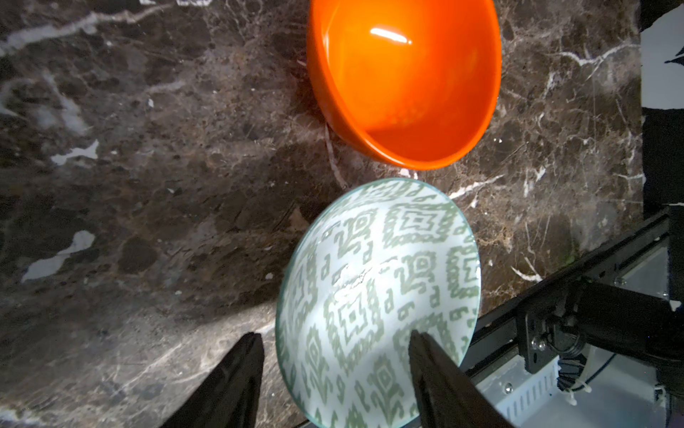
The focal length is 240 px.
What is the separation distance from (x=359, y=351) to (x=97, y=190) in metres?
0.162

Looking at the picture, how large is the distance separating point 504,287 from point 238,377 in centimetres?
26.5

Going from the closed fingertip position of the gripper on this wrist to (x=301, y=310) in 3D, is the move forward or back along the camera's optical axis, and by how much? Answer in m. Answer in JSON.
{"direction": "forward", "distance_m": 0.034}

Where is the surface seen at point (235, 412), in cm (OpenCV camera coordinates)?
(-2.7, 5.2, 6.6)

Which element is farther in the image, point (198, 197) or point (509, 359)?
point (509, 359)

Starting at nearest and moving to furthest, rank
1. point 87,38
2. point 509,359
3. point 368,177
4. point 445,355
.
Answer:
point 445,355 → point 87,38 → point 368,177 → point 509,359

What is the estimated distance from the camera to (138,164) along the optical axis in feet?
0.396

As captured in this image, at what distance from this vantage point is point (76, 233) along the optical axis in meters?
0.113

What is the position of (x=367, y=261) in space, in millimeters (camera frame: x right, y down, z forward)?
(21, 34, 163)

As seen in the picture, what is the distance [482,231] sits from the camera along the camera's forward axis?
225mm

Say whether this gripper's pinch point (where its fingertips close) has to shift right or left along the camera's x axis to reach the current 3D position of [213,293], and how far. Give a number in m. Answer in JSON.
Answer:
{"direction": "left", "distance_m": 0.070}

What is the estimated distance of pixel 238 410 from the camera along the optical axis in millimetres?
68

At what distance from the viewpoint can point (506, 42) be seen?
0.225 metres

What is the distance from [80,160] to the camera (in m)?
0.112

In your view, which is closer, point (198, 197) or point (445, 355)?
point (445, 355)

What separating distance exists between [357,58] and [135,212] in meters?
0.151

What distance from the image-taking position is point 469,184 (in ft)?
0.704

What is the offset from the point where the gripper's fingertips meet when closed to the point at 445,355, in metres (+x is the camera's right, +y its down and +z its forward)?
(0.035, -0.006, -0.018)

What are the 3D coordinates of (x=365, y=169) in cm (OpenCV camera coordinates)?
(2.1, -2.5, 17.2)

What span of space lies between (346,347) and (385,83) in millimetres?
163

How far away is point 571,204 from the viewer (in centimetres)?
28.4

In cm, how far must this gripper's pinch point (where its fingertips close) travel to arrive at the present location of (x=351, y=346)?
6.3

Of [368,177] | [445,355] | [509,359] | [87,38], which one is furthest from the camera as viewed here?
[509,359]

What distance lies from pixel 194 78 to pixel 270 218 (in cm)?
8.1

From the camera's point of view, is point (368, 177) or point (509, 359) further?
point (509, 359)

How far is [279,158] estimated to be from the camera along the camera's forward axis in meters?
0.148
